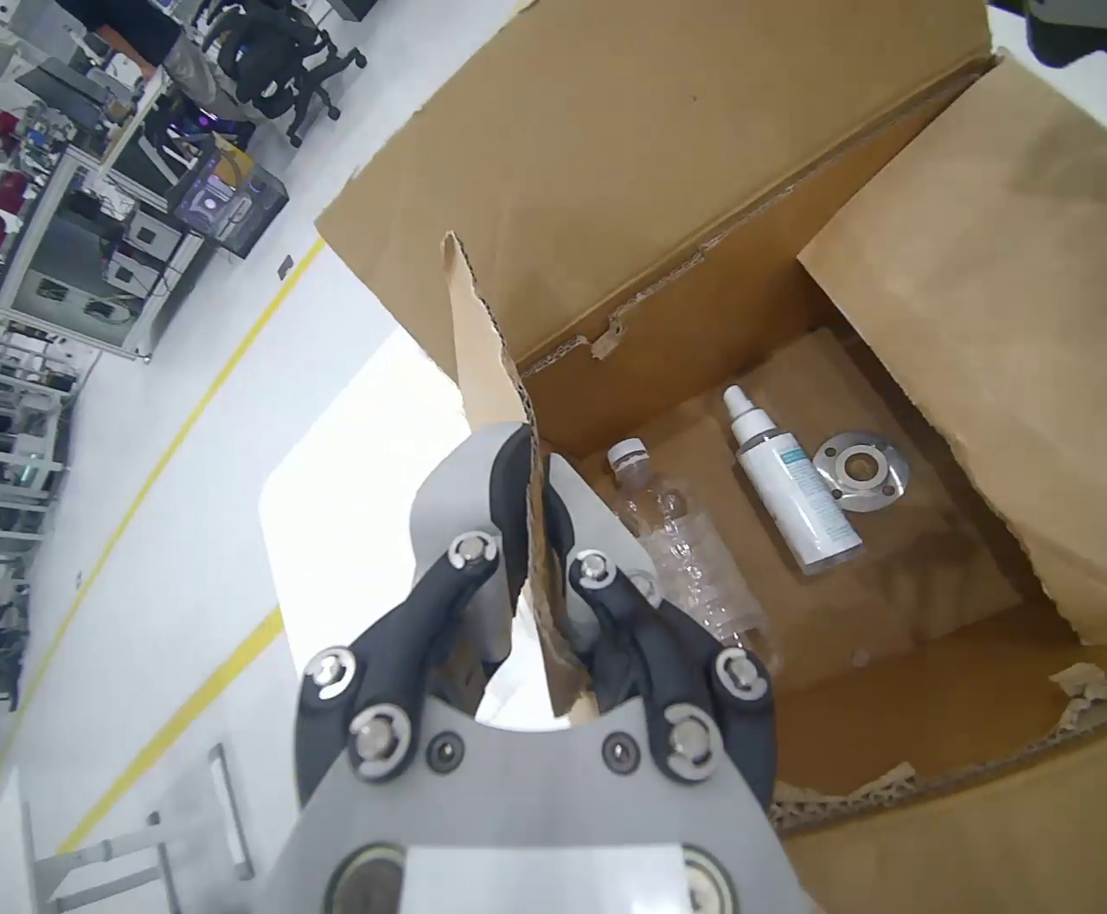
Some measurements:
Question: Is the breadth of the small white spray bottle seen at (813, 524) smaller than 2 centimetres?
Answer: Nope.

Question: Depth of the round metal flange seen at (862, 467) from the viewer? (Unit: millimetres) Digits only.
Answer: 261

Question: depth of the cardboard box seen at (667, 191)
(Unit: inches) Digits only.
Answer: 7.5

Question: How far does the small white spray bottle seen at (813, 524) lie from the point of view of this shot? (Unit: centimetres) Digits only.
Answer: 24.2

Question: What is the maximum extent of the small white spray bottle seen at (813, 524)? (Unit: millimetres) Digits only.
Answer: 132

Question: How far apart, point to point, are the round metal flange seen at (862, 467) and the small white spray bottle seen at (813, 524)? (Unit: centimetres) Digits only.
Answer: 6.0

